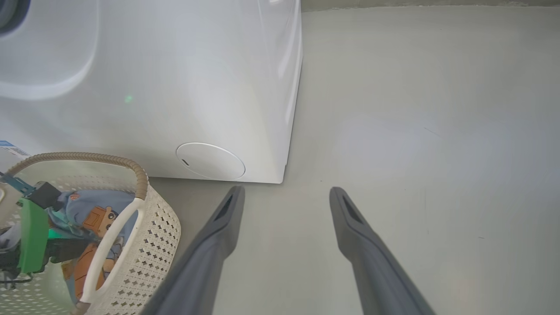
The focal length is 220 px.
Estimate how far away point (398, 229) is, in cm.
31.3
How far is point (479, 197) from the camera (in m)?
0.32
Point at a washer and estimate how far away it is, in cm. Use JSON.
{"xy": [175, 87], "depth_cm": 20.8}
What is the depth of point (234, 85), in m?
0.20
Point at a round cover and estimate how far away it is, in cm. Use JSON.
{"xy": [210, 161], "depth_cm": 31.9}
